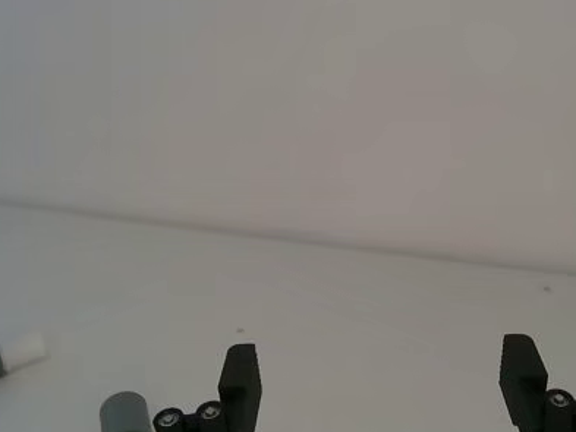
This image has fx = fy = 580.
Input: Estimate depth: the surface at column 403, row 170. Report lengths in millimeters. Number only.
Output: 584
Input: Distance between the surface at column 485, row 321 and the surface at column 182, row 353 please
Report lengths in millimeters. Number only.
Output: 241
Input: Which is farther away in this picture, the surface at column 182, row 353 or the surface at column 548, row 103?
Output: surface at column 548, row 103
